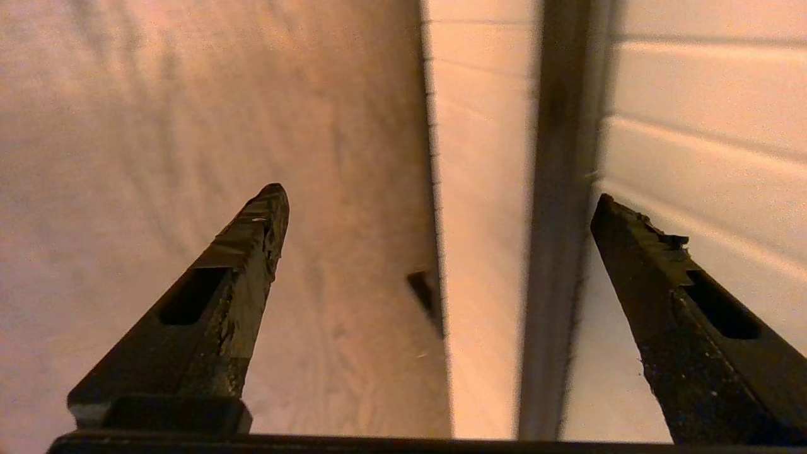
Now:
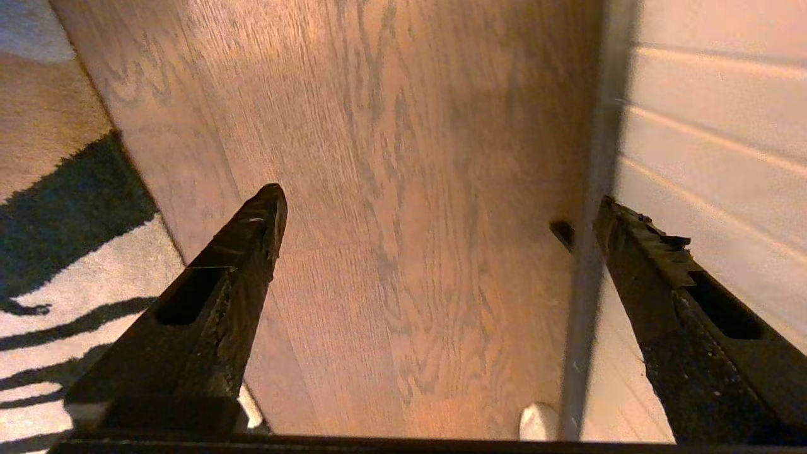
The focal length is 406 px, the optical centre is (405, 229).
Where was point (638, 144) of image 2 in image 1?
[452, 211]
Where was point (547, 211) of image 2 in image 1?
[400, 265]
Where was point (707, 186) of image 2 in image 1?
[505, 271]
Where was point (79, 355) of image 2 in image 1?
out of view
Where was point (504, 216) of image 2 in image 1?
[352, 274]
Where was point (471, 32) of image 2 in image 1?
[279, 81]
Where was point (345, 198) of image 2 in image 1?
[151, 276]
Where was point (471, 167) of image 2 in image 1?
[305, 227]
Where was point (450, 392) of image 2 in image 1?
out of view
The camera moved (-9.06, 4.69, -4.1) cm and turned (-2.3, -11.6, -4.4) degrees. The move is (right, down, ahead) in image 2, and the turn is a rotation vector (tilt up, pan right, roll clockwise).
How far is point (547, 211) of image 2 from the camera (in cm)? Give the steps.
Match in image 1: (400, 265)
Lens distortion: small
Without the rotation = (400, 265) rotated by (2.3, 11.6, 4.4) degrees = (481, 252)
Shift in x = 481 − 547 = -66 px
Pixels from centre = 481 − 405 = 76 px
Depth = (focal length × move right − pixels from centre × move ahead) / shift = (406 × (-9.06) − 76 × (-4.1)) / (-66) = (-3678.36 − (-311.6)) / (-66) = -3366.76 / (-66) = 51.0 cm
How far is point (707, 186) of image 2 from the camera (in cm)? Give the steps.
Match in image 1: (505, 271)
Lens distortion: small
Without the rotation = (505, 271) rotated by (2.3, 11.6, 4.4) degrees = (594, 268)
Shift in x = 594 − 707 = -113 px
Pixels from centre = 594 − 405 = 189 px
Depth = (focal length × move right − pixels from centre × move ahead) / shift = (406 × (-9.06) − 189 × (-4.1)) / (-113) = (-3678.36 − (-774.9)) / (-113) = -2903.46 / (-113) = 25.7 cm
